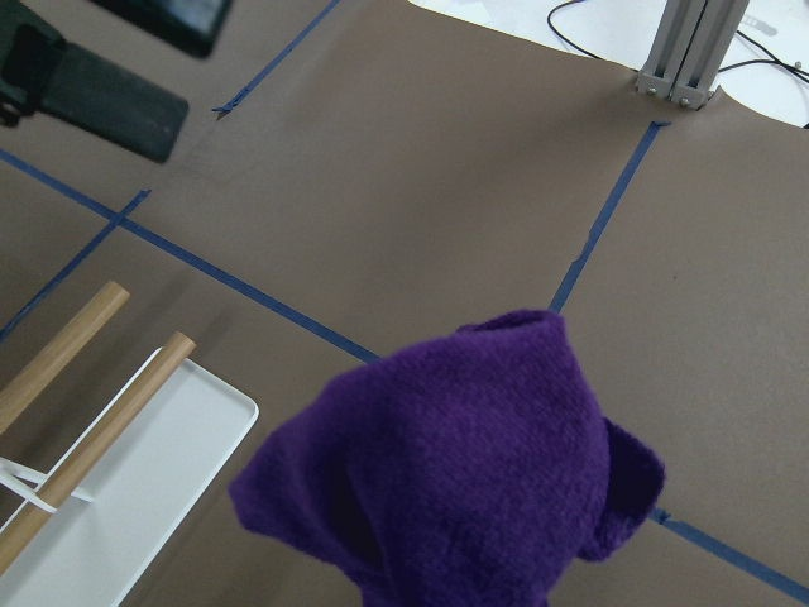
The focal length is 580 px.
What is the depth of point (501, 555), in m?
0.11
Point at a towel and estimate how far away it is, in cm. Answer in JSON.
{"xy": [453, 468], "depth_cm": 11.5}
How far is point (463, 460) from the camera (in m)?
0.12
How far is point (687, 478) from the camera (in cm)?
40.5
